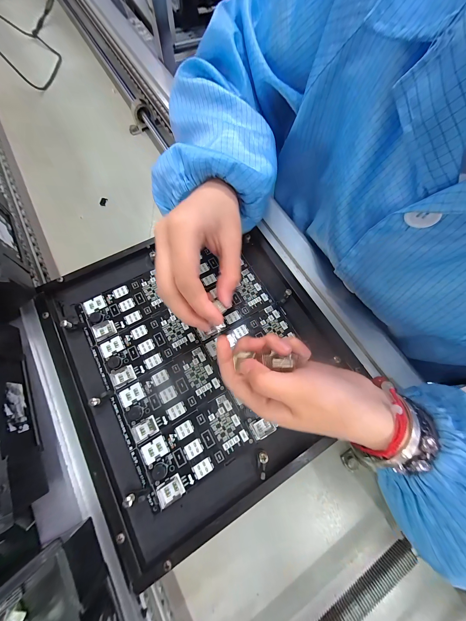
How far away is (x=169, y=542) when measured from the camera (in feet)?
0.59

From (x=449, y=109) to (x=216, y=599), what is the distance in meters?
0.48

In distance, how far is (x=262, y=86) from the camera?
0.713 ft

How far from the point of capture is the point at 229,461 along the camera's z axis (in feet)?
0.65

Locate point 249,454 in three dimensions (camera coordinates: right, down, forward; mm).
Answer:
(16, 138, 202)

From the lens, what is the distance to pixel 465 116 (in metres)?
0.11

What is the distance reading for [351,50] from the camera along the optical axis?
0.16m

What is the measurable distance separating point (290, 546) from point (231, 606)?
8.9 centimetres

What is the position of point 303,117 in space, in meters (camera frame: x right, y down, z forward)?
(0.071, -0.197, 0.214)

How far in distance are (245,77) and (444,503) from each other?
1.283ft

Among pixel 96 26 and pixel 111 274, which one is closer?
pixel 111 274

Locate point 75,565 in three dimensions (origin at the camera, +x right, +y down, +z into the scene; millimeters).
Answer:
(-93, 150, 124)

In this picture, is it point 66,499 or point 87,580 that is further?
point 66,499

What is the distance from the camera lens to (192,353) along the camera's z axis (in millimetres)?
230

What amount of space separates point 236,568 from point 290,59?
1.825 ft

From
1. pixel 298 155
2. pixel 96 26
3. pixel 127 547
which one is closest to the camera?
pixel 127 547

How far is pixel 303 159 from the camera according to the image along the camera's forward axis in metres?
0.25

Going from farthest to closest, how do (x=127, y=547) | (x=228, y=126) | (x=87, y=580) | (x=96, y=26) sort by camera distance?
(x=96, y=26)
(x=228, y=126)
(x=127, y=547)
(x=87, y=580)

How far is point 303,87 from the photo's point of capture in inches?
8.27

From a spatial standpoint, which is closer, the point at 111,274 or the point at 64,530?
the point at 64,530

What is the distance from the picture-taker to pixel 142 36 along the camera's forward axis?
0.44m

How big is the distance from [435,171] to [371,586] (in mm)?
396

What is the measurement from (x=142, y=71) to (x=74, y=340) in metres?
0.51
